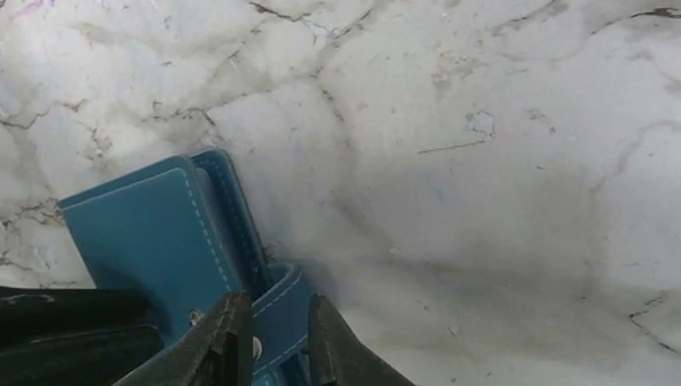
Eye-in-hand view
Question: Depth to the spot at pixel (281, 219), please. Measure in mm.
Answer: Roughly 178 millimetres from the viewpoint.

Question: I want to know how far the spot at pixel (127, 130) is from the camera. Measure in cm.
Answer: It's 19.4 centimetres away.

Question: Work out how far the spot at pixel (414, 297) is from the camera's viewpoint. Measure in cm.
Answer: Depth: 16.7 centimetres.

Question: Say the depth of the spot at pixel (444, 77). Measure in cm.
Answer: About 14.3 centimetres.

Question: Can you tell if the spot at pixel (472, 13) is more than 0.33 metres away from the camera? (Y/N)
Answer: N

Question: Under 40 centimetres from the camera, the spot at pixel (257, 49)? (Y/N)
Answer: Y

